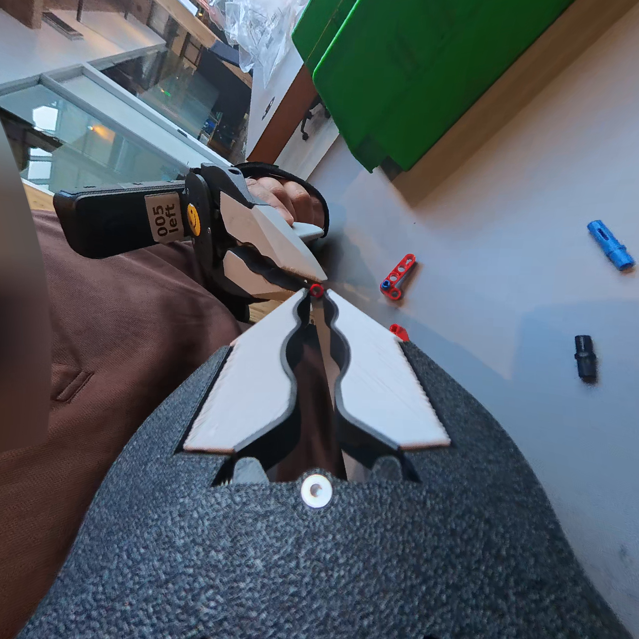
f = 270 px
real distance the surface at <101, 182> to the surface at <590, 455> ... 455.0cm
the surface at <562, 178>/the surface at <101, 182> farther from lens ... The surface at <101, 182>
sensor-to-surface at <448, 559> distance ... 4.3cm
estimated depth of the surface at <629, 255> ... 10.1cm
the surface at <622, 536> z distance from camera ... 8.4cm
